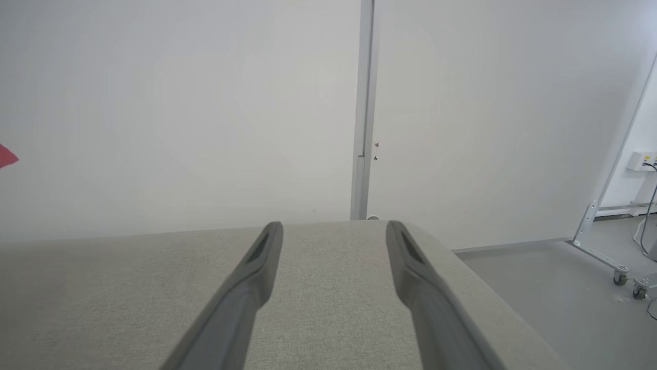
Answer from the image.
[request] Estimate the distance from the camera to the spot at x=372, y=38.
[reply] ~58.7 cm.
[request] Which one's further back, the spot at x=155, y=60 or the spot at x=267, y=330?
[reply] The spot at x=155, y=60.
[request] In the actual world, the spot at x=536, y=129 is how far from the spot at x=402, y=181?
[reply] ~48.6 cm.
